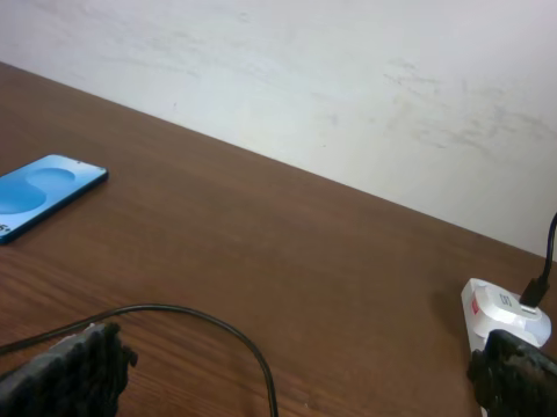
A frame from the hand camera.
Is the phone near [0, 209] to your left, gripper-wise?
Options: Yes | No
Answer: Yes
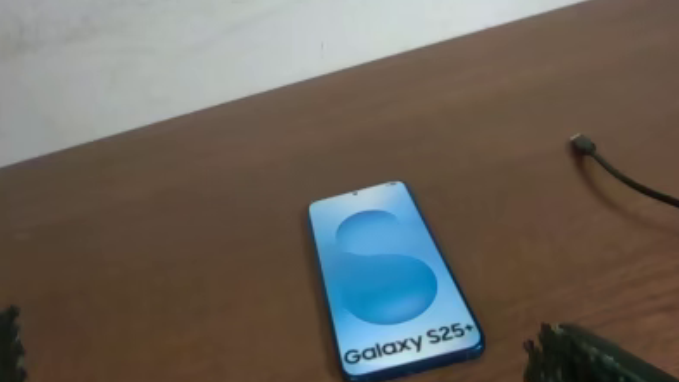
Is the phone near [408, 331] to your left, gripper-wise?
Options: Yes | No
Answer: No
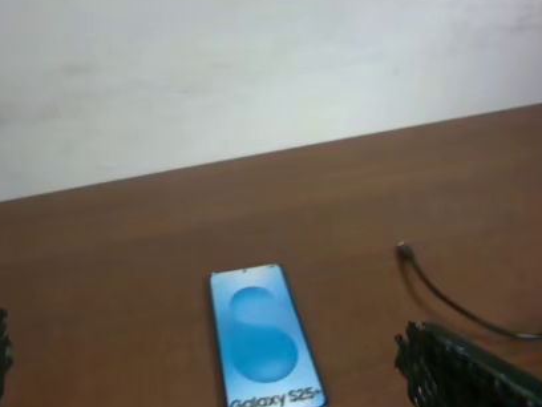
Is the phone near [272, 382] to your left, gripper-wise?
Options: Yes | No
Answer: No
